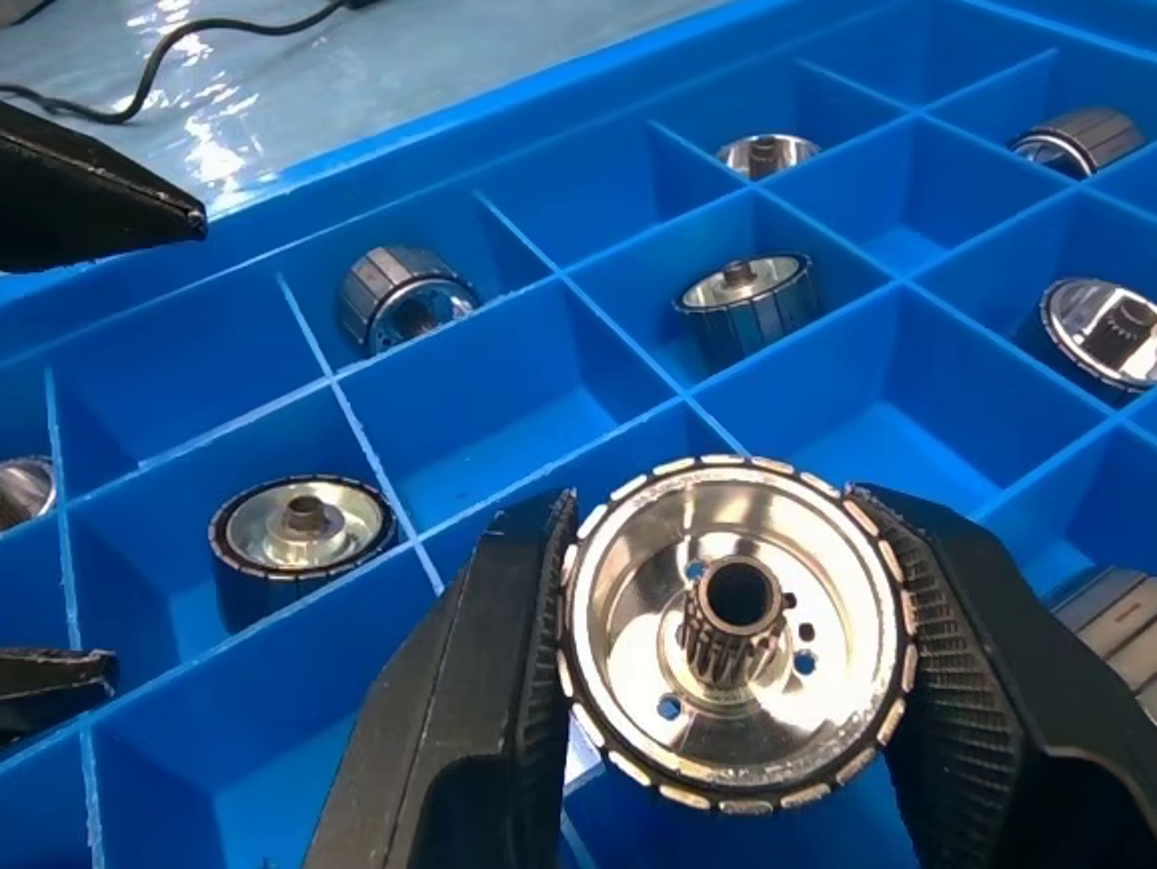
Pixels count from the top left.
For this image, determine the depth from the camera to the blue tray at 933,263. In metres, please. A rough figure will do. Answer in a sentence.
Looking through the camera, the blue tray at 933,263 is about 0.17 m away.
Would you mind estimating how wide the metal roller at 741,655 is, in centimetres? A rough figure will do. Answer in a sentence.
The true width of the metal roller at 741,655 is 3 cm.
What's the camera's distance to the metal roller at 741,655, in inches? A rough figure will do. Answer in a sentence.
In this image, the depth of the metal roller at 741,655 is roughly 3 in.
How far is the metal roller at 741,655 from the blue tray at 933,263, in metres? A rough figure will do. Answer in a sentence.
distance from the metal roller at 741,655 to the blue tray at 933,263 is roughly 0.13 m
